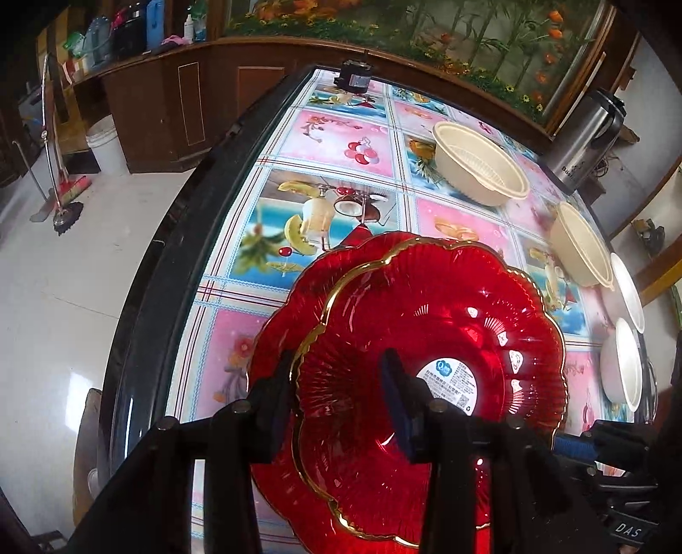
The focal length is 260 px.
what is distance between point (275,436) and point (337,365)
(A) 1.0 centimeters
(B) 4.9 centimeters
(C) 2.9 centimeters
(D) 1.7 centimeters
(B) 4.9 centimeters
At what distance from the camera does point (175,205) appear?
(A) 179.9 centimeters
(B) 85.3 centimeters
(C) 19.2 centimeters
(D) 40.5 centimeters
(C) 19.2 centimeters
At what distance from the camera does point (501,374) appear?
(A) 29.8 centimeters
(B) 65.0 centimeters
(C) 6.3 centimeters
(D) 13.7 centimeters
(D) 13.7 centimeters
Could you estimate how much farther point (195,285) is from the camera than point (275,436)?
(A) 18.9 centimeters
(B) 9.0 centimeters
(B) 9.0 centimeters
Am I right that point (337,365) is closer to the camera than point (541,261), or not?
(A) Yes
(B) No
(A) Yes
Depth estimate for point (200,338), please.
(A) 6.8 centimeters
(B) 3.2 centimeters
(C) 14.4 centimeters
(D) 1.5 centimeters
(C) 14.4 centimeters
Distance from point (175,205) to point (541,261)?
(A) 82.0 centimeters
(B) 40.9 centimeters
(B) 40.9 centimeters
